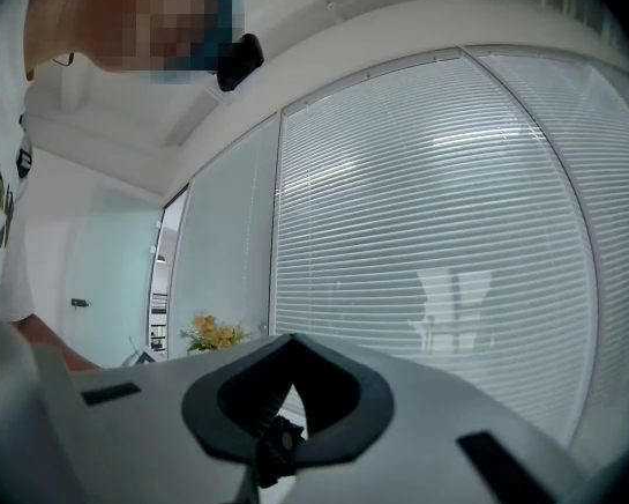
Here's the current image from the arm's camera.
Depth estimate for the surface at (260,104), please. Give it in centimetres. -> Roughly 102.2 centimetres.
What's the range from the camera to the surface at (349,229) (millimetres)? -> Roughly 564 millimetres.
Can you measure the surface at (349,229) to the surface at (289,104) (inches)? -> Roughly 34.7 inches.
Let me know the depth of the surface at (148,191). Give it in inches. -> Roughly 63.1 inches.
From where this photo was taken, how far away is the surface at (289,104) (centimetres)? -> Roughly 84.0 centimetres.
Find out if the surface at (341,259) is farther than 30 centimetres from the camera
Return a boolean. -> True
